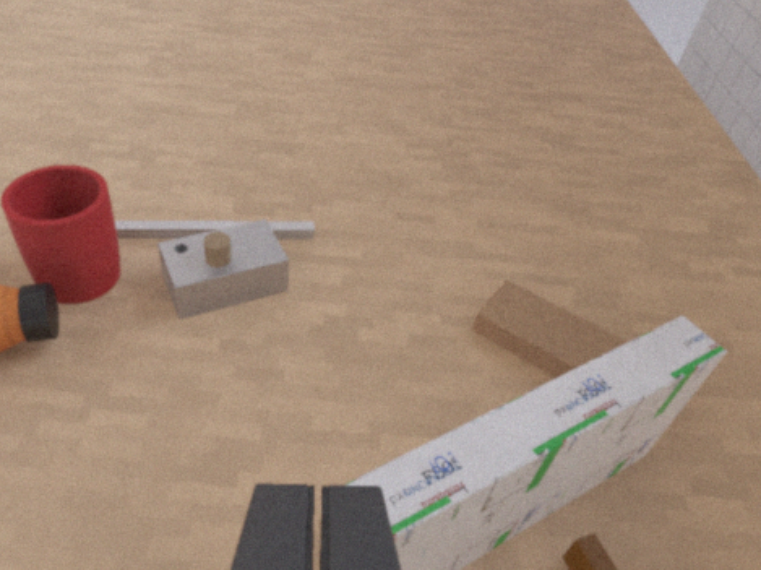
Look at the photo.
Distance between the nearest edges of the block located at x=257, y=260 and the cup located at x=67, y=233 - 2.3 centimeters
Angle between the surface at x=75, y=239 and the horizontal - 89°
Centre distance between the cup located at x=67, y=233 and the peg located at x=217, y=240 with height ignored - 8.6 centimeters
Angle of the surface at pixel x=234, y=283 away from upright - 0°
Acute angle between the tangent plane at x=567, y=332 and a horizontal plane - 0°
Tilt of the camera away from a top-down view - 46°
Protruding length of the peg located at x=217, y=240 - 1.4 centimeters
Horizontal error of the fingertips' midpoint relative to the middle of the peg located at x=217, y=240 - 22.8 centimeters
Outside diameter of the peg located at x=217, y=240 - 1.5 centimeters
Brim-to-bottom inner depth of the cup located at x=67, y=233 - 5.9 centimeters
